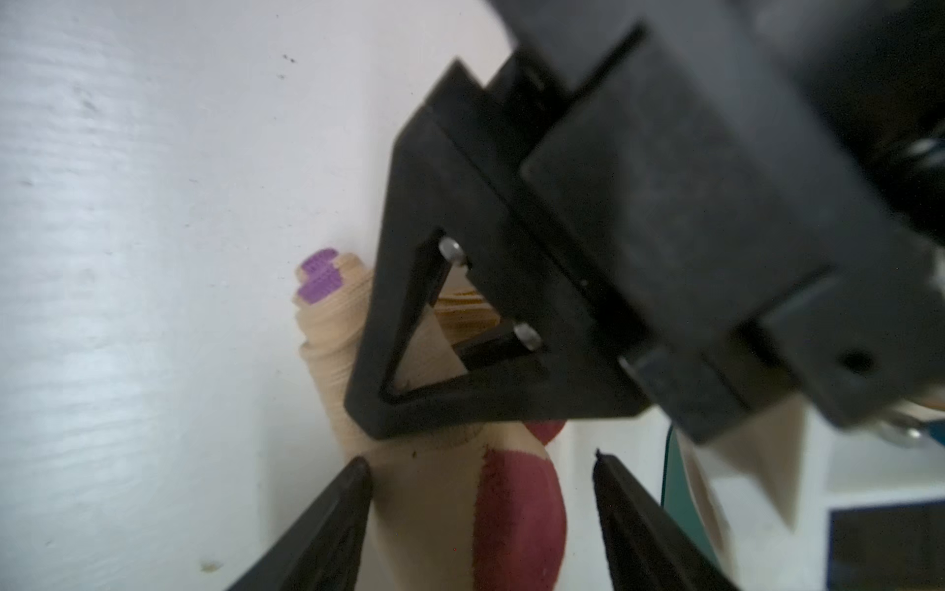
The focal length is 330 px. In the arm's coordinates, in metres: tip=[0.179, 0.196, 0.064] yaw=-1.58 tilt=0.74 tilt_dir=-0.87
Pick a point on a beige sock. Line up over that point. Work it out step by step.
Beige sock: pixel (424, 510)
Where the gripper would land: (476, 473)
Offset right in the image ≈ -0.014 m
Offset up in the image ≈ -0.009 m
Image right, in the arm's axes = (cos(yaw), sin(yaw)) = (cos(-1.58), sin(-1.58)) = (-0.009, -1.000)
Image up, in the arm's axes = (-sin(yaw), cos(yaw)) = (1.000, -0.009)
Move = offset right × image right + offset up × image up = -0.014 × (-0.009, -1.000) + (-0.009) × (1.000, -0.009) = (-0.009, 0.014) m
Goal = tip + move = (0.179, 0.196) + (-0.009, 0.014) = (0.170, 0.210) m
Length of the move = √((-0.009)² + 0.014²) = 0.017 m
Lined up before moving (within 0.02 m)? 0.017 < 0.02, so yes
